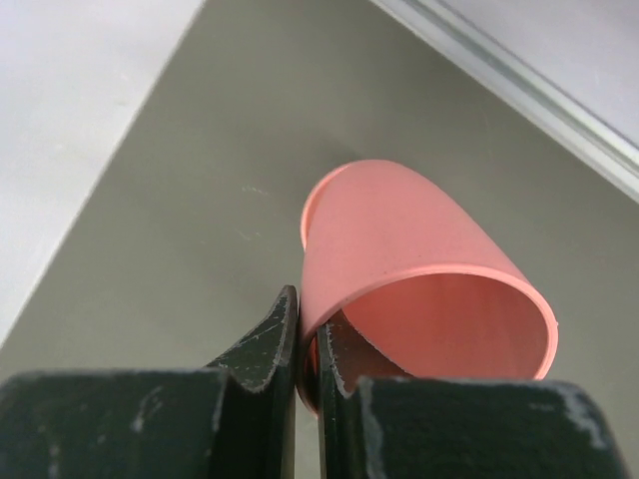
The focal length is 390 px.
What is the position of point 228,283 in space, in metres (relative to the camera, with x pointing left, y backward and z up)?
(0.097, -0.418, -0.044)

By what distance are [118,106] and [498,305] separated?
414 millimetres

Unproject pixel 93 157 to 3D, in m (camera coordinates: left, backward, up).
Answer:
(0.249, -0.426, 0.094)

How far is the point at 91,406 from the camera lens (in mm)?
32

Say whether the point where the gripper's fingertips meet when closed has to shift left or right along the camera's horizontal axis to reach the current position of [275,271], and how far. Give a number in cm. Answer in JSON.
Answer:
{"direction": "left", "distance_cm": 4.2}

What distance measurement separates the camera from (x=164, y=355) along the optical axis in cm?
45.1

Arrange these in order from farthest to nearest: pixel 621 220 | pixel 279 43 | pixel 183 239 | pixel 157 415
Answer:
pixel 183 239 > pixel 279 43 > pixel 621 220 > pixel 157 415

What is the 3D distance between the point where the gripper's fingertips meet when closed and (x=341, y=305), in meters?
0.05

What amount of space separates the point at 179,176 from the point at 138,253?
104 mm

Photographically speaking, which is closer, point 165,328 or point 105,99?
point 105,99

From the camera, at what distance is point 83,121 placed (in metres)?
0.38

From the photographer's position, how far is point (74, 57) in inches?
12.97

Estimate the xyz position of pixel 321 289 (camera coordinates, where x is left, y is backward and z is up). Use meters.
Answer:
(-0.001, -0.113, -0.014)

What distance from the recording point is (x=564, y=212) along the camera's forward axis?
32.7 cm

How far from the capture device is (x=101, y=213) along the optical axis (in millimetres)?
450

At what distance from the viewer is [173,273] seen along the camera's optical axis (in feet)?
1.43

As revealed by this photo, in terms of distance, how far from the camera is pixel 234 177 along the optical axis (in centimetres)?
40.1

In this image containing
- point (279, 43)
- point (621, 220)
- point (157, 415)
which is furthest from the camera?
point (279, 43)

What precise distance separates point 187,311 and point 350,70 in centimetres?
30.4

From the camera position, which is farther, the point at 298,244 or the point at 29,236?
the point at 29,236

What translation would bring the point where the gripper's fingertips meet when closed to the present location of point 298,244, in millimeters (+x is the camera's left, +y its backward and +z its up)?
(18, -243, 18)

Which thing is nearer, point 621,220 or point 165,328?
point 621,220

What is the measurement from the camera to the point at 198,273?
426 mm

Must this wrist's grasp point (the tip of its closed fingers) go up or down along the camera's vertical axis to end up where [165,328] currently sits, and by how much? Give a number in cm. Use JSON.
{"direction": "down", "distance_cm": 7.8}

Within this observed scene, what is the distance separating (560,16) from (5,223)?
0.54 m

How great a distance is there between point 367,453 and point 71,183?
490mm

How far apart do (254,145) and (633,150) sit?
0.32 metres
